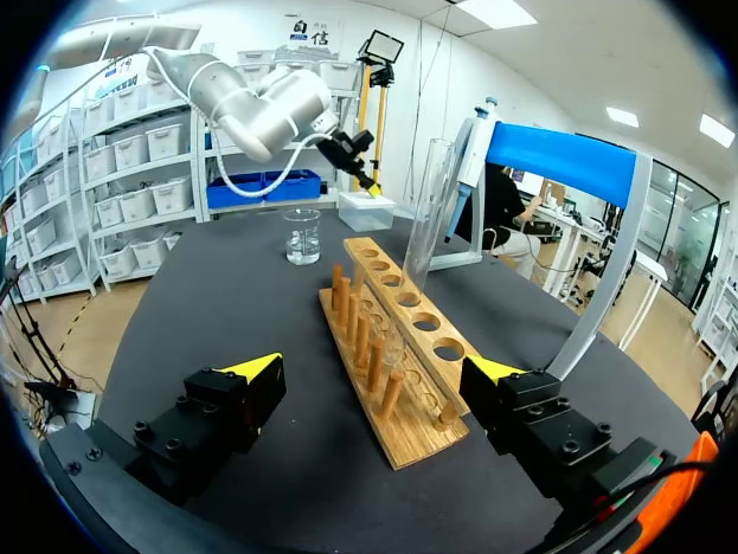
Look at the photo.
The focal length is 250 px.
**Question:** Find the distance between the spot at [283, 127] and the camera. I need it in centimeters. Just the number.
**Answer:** 34.2

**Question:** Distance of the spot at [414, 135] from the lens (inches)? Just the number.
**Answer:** 92.0

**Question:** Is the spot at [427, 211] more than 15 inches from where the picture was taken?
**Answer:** No.

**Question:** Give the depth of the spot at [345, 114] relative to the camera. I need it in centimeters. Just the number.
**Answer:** 183.5

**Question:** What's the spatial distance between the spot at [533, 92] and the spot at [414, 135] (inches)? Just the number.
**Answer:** 105.2

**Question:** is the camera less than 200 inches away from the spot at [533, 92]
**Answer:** Yes.

